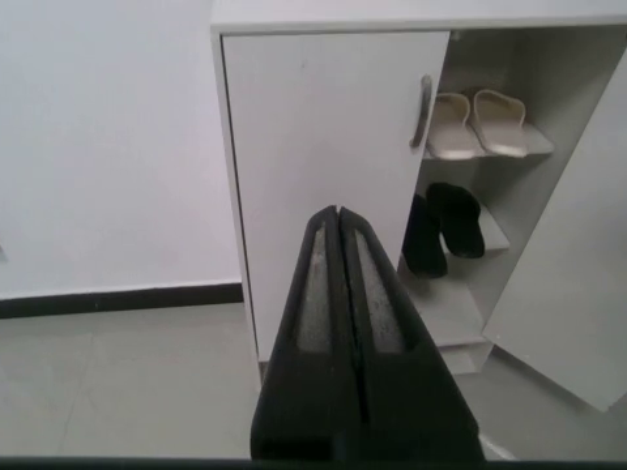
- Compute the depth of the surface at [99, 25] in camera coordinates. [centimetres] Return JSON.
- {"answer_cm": 60.6}
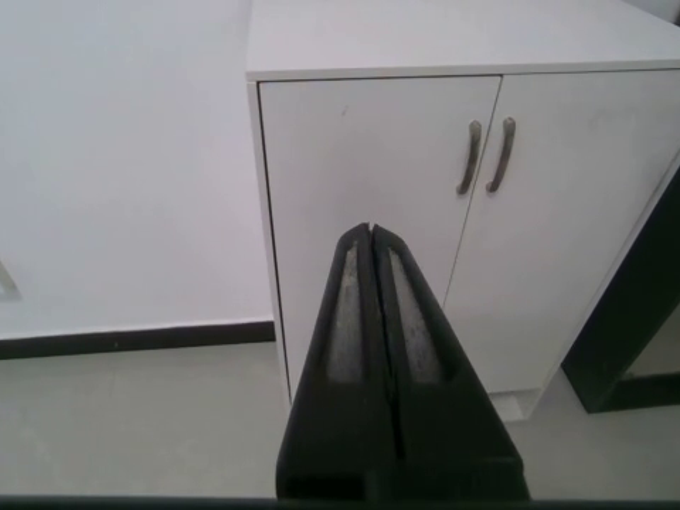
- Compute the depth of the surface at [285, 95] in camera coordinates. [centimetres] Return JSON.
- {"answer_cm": 40.6}
